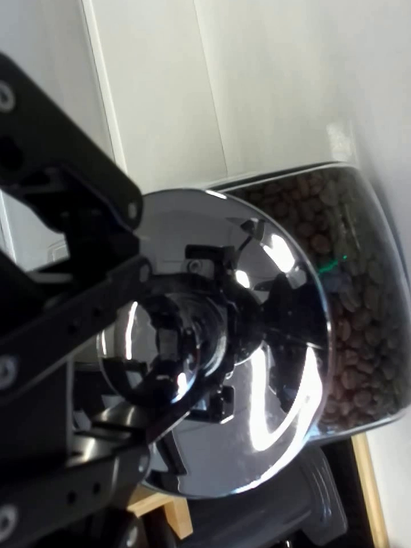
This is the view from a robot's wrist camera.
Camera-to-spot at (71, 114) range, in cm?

35.5

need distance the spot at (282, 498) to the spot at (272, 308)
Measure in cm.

21.5

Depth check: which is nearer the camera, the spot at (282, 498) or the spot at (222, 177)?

spot at (282, 498)

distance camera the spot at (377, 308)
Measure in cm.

20.1

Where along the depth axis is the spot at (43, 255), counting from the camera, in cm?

33.9

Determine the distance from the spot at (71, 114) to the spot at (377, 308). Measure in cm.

29.3

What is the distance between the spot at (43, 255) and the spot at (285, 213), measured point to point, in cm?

22.2

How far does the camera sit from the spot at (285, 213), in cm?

19.6

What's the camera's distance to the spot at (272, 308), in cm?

17.1

